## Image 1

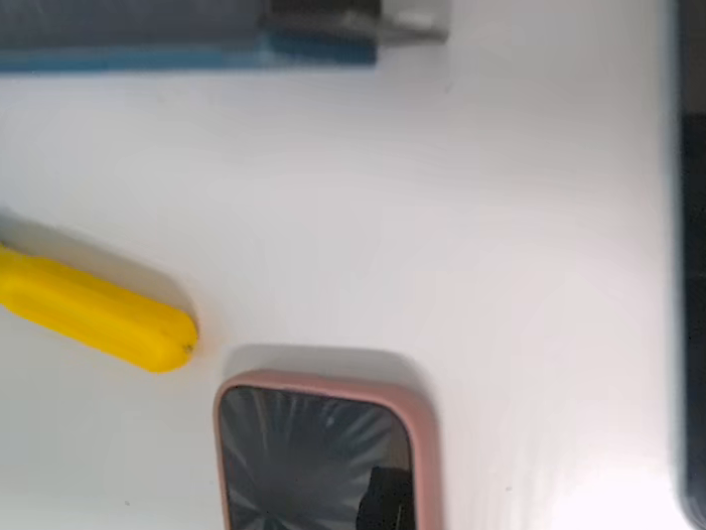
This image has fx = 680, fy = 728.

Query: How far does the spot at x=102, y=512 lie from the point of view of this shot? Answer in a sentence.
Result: Its depth is about 27.0 cm.
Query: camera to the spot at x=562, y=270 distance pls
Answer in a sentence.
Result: I'd say 16.2 cm.
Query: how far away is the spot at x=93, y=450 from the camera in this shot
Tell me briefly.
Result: Estimated at 26.7 cm.
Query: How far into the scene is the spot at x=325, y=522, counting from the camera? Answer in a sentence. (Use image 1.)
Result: That's 20.2 cm.
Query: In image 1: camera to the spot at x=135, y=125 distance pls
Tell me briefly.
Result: Somewhere near 23.3 cm.
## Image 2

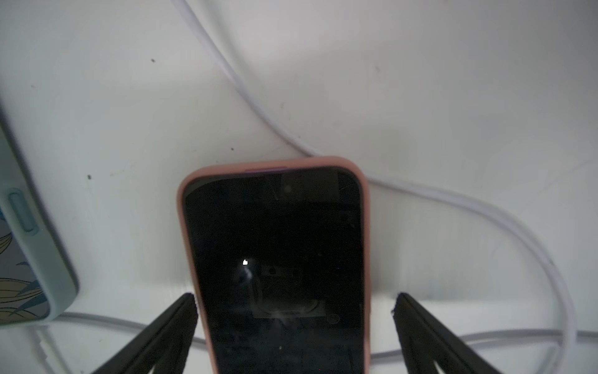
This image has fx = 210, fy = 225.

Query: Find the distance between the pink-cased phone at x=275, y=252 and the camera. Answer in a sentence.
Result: It's about 8.5 cm away.
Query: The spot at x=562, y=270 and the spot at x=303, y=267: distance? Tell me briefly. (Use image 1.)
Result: Somewhere around 7.8 cm.
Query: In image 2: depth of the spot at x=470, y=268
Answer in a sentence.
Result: That's 9.7 cm.
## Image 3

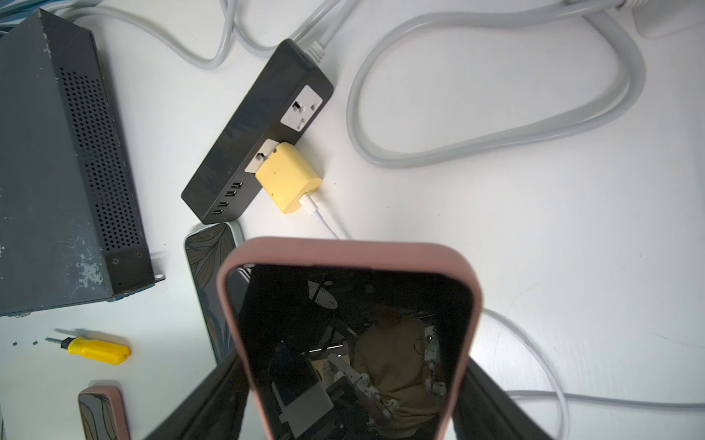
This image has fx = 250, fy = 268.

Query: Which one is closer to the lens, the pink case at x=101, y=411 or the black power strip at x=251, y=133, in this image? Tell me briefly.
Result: Closer: the black power strip
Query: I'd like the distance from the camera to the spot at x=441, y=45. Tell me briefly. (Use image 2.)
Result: Roughly 7.9 cm from the viewpoint.
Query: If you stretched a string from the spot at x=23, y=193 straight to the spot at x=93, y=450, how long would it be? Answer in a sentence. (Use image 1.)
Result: I'd say 8.7 cm.
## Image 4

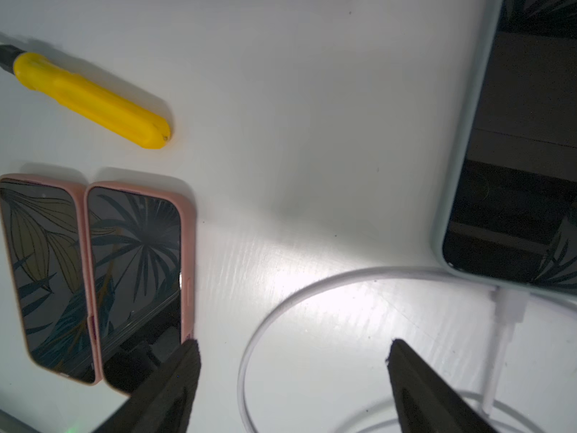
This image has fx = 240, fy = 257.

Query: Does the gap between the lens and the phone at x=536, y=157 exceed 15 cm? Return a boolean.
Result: False
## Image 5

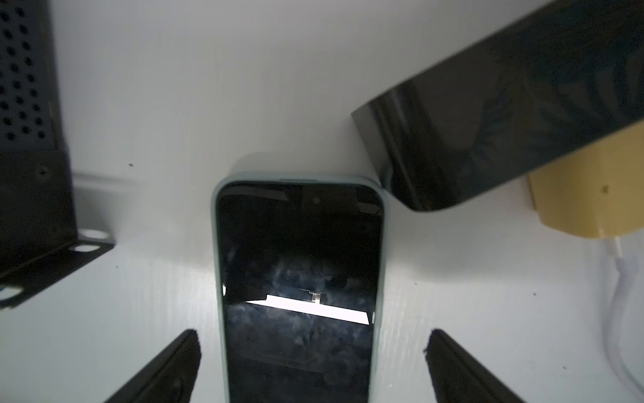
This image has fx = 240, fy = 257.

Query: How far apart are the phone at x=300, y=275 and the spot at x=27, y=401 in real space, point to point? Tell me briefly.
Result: Somewhere around 18.0 cm.
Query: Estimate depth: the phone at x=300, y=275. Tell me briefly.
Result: 10.5 cm, roughly.
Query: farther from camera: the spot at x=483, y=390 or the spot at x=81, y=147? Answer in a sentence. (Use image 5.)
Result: That's the spot at x=81, y=147.
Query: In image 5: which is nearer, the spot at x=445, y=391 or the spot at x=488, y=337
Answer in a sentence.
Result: The spot at x=445, y=391 is closer to the camera.
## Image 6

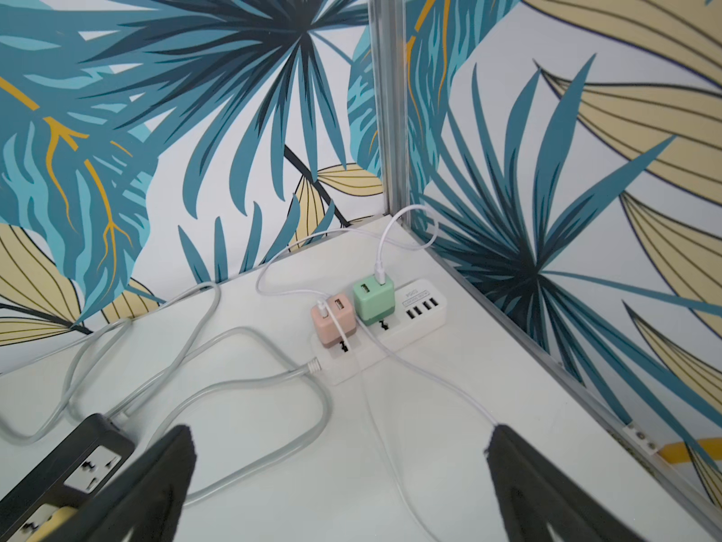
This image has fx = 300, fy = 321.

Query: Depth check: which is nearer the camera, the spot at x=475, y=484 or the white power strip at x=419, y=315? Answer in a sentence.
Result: It's the spot at x=475, y=484.
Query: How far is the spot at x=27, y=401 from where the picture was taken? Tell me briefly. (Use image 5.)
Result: Estimated at 13.1 cm.
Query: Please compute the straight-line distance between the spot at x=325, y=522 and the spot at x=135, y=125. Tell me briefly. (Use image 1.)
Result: Approximately 12.7 cm.
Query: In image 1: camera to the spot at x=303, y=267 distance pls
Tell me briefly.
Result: 20.6 cm, roughly.
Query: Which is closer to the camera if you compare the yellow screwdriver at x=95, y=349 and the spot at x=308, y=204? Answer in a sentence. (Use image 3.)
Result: I'd say the spot at x=308, y=204.
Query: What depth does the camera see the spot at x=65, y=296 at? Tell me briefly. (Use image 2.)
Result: Roughly 10.5 cm from the viewpoint.
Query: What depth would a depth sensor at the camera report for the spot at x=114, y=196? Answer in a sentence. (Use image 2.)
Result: The spot at x=114, y=196 sits about 10.0 cm away.
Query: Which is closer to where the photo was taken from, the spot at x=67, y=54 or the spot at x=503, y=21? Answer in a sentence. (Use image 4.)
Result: The closer one is the spot at x=503, y=21.
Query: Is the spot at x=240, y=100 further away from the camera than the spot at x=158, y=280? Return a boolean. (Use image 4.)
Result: False
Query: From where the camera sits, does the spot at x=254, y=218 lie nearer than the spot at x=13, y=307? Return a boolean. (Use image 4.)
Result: True
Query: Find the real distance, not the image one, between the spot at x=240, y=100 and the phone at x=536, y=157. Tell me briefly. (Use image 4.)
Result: About 13.4 cm.
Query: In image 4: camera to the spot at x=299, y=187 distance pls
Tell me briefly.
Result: Estimated at 13.1 cm.
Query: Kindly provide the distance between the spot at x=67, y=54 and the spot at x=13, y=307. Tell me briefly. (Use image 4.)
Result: Approximately 20.5 cm.
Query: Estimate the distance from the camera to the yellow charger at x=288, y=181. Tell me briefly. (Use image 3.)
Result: Somewhere near 20.9 cm.
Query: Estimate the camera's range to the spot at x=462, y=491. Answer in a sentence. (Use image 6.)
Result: That's 25.9 cm.
